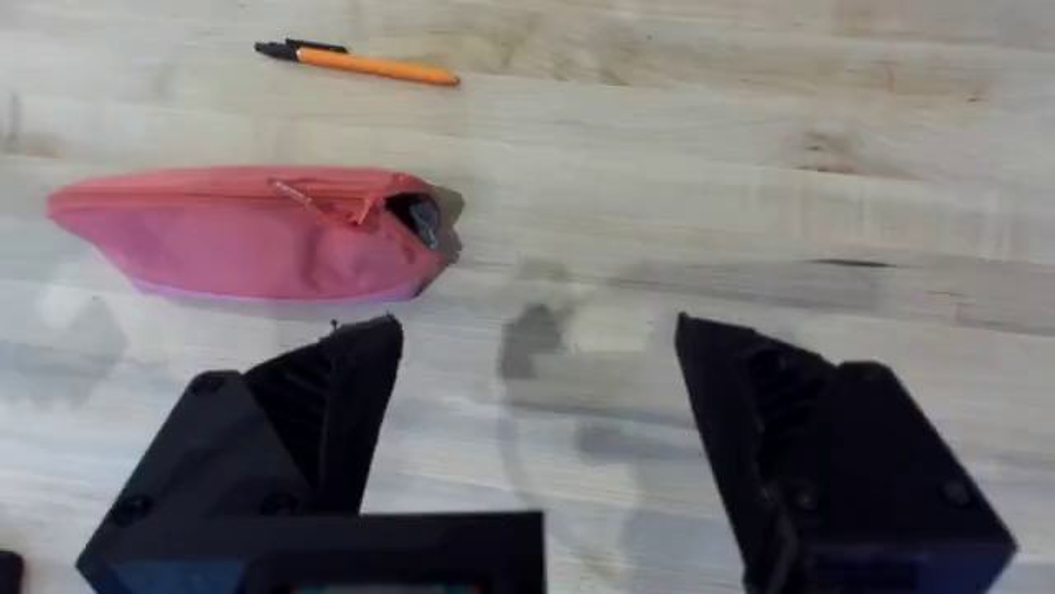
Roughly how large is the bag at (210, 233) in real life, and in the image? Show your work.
True size ≈ 22.0 cm
Endpoints: (73, 233), (436, 233)
Size in the image = 436 - 73 = 363 px
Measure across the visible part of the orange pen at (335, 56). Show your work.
True size ≈ 14.6 cm
Endpoints: (256, 43), (457, 77)
Size in the image = √((457 - 256)² + (77 - 43)²) = 204 px
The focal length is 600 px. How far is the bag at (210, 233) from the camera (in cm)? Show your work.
Distance = focal length × true size / size in the image = 600 × 22.0 / 363 = 36.4 cm
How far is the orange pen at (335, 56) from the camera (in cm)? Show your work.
Distance = focal length × true size / size in the image = 600 × 14.6 / 204 = 42.9 cm
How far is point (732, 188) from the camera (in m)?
0.402
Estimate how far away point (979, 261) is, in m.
0.388
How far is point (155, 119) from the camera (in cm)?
43.7
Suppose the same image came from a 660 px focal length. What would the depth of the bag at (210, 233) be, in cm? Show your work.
Distance = focal length × true size / size in the image = 660 × 22.0 / 363 = 40.0 cm
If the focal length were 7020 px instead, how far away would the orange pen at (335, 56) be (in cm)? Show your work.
Distance = focal length × true size / size in the image = 7020 × 14.6 / 204 = 502.4 cm
